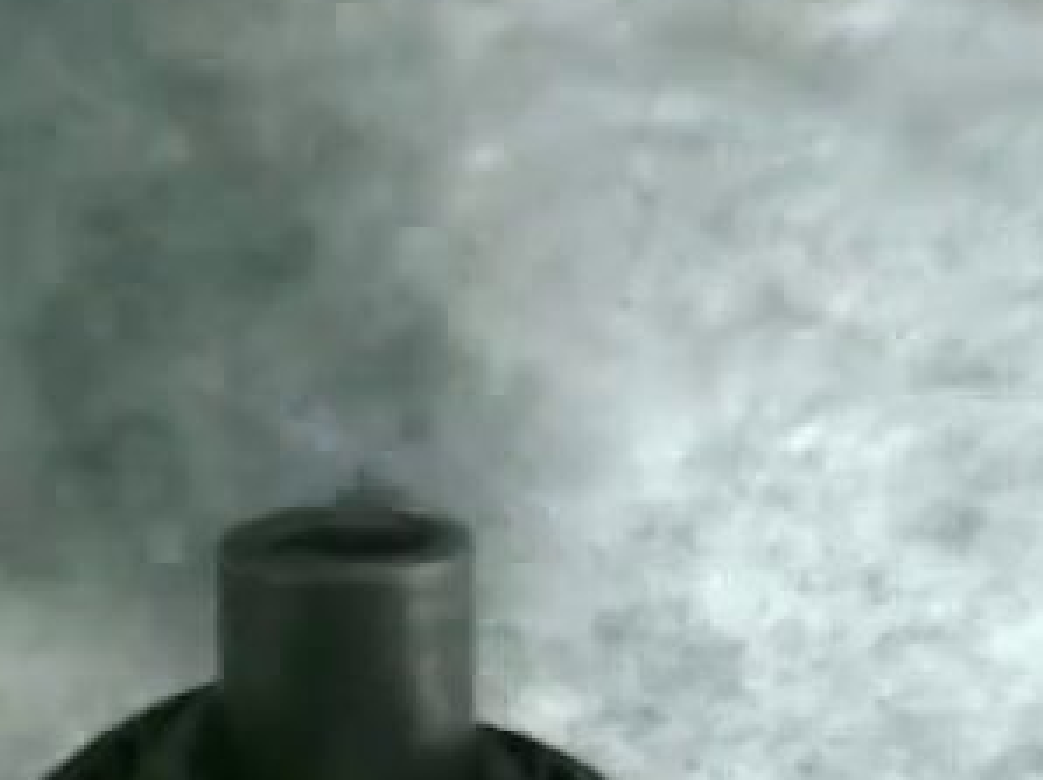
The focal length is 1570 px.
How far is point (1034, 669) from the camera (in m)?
0.14
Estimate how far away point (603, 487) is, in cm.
13.6
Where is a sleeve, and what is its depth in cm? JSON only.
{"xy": [344, 645], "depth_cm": 11.1}
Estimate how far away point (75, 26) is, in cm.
12.7
